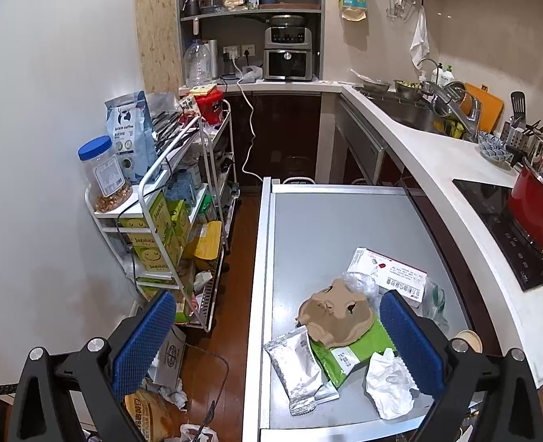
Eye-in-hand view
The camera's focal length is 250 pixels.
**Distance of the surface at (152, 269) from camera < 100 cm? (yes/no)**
yes

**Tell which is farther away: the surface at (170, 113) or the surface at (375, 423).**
surface at (170, 113)

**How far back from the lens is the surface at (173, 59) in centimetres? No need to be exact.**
102

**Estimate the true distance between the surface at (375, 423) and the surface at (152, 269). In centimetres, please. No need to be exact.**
68

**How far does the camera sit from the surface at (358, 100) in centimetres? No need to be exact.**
88

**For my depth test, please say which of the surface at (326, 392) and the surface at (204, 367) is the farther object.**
surface at (204, 367)

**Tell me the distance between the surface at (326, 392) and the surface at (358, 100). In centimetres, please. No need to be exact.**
99

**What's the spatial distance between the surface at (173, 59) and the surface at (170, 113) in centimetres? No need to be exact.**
60

